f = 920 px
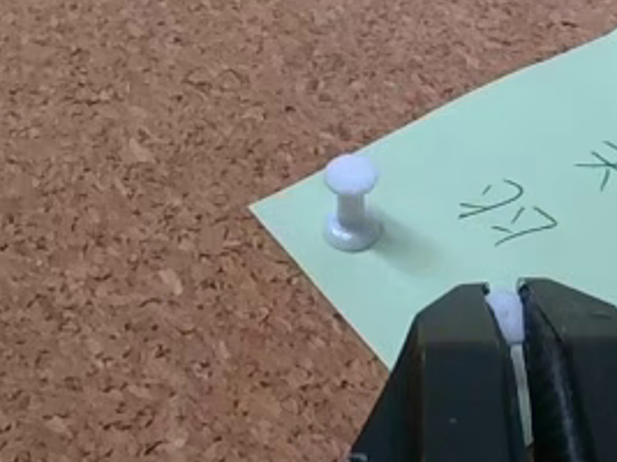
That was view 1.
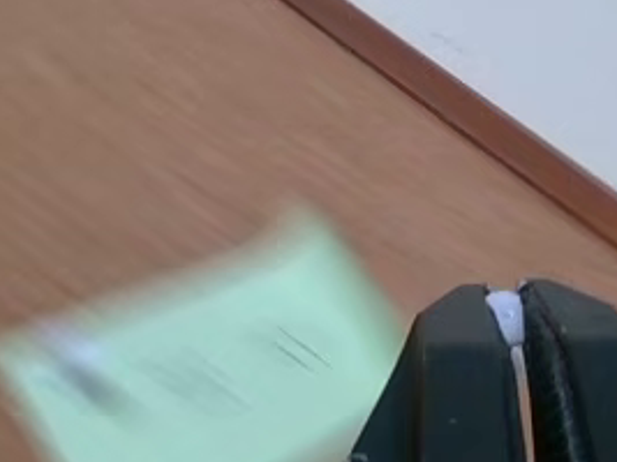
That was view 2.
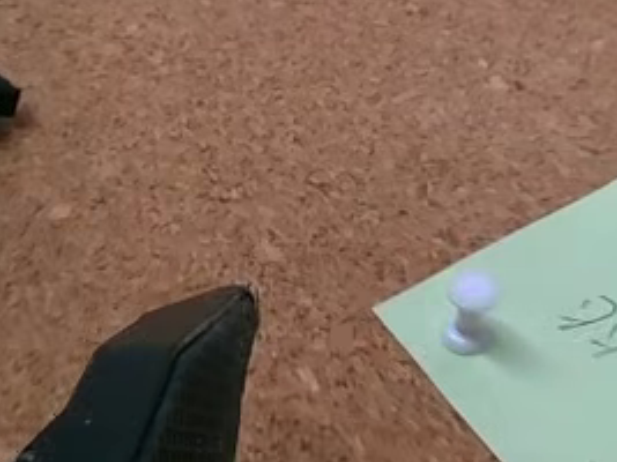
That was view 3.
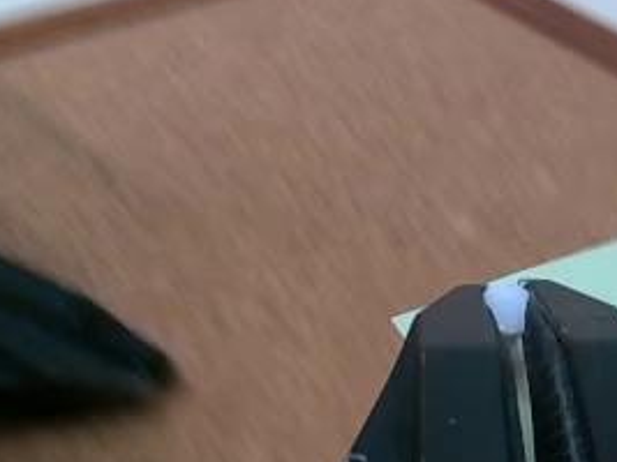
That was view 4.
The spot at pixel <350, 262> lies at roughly 19 cm from the camera.
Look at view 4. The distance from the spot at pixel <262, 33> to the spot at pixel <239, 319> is 12 cm.
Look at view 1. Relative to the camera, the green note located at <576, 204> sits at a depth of 12 cm.
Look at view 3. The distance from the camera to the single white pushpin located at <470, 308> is 13 cm.
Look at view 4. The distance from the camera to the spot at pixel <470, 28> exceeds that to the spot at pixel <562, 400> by 20 cm.
